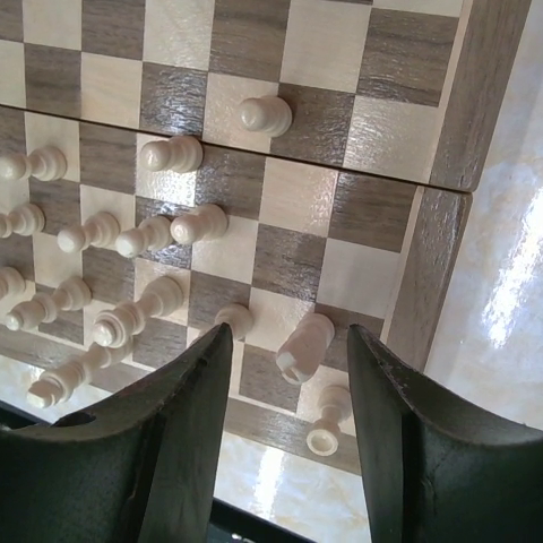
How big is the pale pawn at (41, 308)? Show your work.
True span ≈ 4.1 cm
Edges: (7, 325), (87, 287)
Span in pixels = √((87 − 7)² + (325 − 287)²) = 89 px
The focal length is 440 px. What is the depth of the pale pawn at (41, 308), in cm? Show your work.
Distance = focal length × true span ÷ span in pixels = 440 × 4.1 ÷ 89 = 20.3 cm
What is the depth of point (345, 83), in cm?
16.6
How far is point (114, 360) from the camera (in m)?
0.224
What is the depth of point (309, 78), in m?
0.169
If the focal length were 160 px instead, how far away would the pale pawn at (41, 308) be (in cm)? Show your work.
Distance = focal length × true span ÷ span in pixels = 160 × 4.1 ÷ 89 = 7.4 cm
